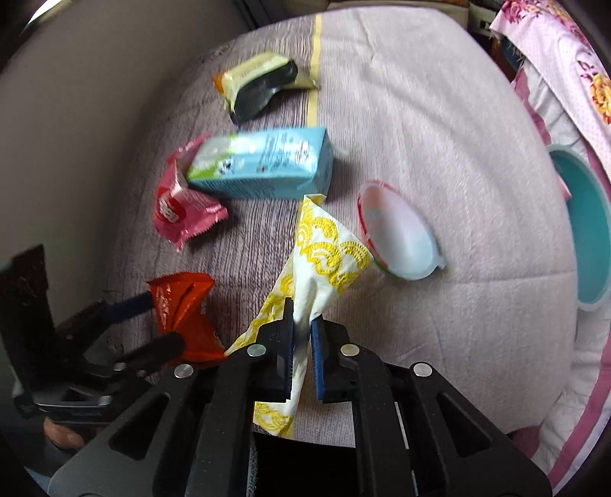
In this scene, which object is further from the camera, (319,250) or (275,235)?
(275,235)

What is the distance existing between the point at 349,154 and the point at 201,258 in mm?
165

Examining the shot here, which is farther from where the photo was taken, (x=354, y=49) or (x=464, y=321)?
(x=354, y=49)

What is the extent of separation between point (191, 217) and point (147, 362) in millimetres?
130

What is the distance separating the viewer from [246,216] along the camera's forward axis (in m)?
0.20

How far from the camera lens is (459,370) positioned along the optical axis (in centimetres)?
12.0

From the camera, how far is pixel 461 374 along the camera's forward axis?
0.12 metres

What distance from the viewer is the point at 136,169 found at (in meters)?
0.30

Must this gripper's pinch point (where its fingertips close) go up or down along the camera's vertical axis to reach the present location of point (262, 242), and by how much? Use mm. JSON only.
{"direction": "up", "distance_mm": 40}

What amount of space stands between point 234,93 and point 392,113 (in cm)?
16.6

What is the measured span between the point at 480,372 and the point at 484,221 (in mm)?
113

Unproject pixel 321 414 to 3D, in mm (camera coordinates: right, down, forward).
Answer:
(15, 124, 142)

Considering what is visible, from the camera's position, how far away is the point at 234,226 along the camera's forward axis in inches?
8.06

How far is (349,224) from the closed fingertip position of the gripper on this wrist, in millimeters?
76

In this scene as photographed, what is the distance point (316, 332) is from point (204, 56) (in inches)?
22.15

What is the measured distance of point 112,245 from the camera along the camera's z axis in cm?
27.9

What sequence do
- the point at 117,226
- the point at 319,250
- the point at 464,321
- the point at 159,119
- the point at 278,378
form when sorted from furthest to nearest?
the point at 159,119
the point at 117,226
the point at 464,321
the point at 319,250
the point at 278,378

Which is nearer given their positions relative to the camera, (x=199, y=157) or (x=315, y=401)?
(x=315, y=401)

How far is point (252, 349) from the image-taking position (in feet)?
0.25

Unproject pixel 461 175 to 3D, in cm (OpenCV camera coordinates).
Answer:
(13.0, -5.8, 15.3)

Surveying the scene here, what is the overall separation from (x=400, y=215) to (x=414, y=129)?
0.286 feet

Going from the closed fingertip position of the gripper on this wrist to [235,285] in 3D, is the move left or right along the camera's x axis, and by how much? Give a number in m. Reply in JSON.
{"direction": "left", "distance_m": 0.057}

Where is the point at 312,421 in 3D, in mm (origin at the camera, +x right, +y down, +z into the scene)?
(8, 133, 142)

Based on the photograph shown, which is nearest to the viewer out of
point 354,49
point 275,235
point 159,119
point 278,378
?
point 278,378

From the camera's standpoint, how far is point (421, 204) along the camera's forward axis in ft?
0.52

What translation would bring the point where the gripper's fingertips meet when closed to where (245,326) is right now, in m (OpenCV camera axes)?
(-0.046, 0.028, 0.050)

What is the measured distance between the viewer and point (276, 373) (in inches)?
2.68
